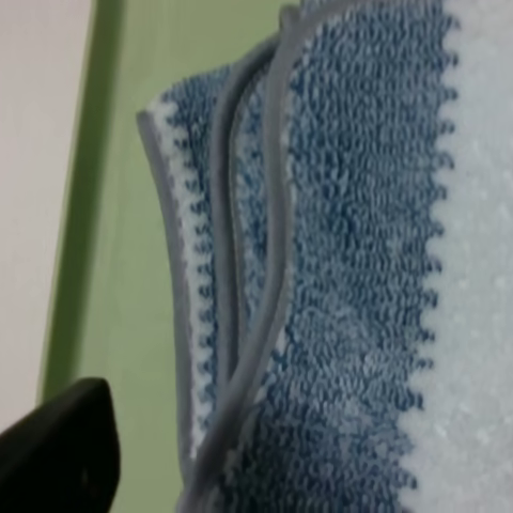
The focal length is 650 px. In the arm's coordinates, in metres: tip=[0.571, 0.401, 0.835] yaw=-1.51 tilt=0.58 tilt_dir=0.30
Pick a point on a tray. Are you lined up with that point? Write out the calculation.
Tray: pixel (109, 330)
Spot straight below the gripper: (369, 410)
Error right in the image ≈ -0.105 m
Error up in the image ≈ 0.023 m
Image right, in the arm's axes = (cos(yaw), sin(yaw)) = (cos(-1.51), sin(-1.51)) = (0.061, -0.998)
Image up, in the arm's axes = (-sin(yaw), cos(yaw)) = (0.998, 0.061)
Move = error right × image right + error up × image up = -0.105 × (0.061, -0.998) + 0.023 × (0.998, 0.061) = (0.017, 0.106) m
New position = tip + move = (0.571, 0.401) + (0.017, 0.106) = (0.588, 0.507) m
Distance to move = √(0.017² + 0.106²) = 0.107 m
Lined up (within 0.02 m)? 0.107 ≥ 0.02, so no
